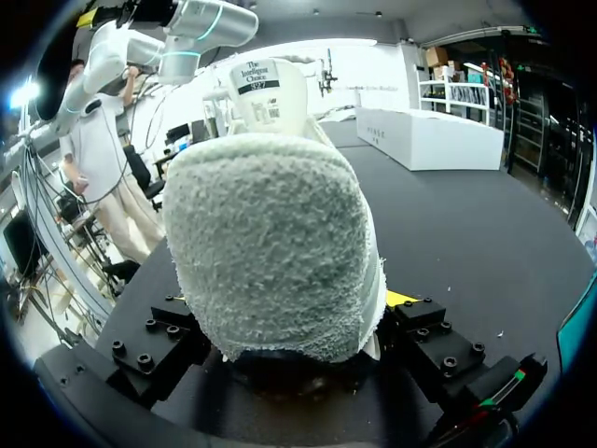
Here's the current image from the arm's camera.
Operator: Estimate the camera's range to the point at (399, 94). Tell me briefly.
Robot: The point at (399, 94) is at a depth of 3.23m.
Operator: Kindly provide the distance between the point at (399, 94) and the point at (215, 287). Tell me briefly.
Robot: The actual distance between the point at (399, 94) and the point at (215, 287) is close to 4.71m.
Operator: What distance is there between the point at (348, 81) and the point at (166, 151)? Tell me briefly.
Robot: The point at (348, 81) and the point at (166, 151) are 3.50m apart.
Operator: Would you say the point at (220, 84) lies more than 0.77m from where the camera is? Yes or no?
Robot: yes
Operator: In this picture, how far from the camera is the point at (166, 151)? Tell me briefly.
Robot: From the lens, the point at (166, 151) is about 1.53m away.
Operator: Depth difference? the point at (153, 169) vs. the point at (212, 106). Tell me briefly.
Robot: The front-to-back separation from the point at (212, 106) back to the point at (153, 169) is 1.17m.
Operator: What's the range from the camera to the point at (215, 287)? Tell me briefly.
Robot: Seen from the camera, the point at (215, 287) lies at a depth of 0.05m.
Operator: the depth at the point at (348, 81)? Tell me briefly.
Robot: The camera is separated from the point at (348, 81) by 3.17m.
